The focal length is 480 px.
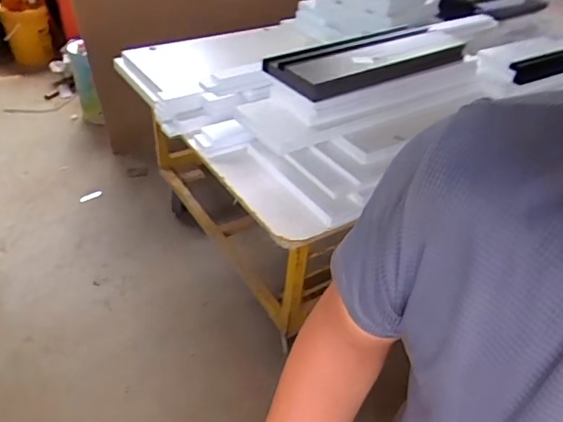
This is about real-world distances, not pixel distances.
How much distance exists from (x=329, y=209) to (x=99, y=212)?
120.5 centimetres

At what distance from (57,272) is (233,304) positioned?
0.68 m

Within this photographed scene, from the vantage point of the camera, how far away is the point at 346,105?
1252mm

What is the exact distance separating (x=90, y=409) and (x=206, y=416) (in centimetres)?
35.7

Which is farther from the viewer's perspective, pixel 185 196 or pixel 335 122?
pixel 185 196

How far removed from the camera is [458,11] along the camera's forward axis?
2.13 metres

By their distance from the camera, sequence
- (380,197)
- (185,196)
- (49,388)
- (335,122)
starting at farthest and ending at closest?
(185,196) > (49,388) > (335,122) > (380,197)

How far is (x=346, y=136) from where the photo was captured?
4.205ft

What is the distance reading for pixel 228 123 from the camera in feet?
4.47

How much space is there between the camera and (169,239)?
196.3 cm

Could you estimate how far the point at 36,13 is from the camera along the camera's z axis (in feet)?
7.57

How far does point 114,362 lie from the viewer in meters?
1.62

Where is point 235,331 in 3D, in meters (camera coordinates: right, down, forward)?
(-0.167, 0.442, 1.767)

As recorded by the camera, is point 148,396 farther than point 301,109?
Yes

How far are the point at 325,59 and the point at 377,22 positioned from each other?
0.67m

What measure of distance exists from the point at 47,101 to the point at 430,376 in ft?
8.22

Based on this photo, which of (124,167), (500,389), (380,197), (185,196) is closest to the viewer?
(500,389)

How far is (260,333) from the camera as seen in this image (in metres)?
1.79

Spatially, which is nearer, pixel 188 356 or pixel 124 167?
pixel 188 356

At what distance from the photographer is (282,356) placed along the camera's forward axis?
69.63 inches

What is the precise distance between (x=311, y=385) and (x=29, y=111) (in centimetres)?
228.1

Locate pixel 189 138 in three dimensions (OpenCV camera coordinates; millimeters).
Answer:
(-280, -220, 1464)

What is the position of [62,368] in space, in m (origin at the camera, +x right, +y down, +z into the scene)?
(-0.710, 0.513, 1.567)
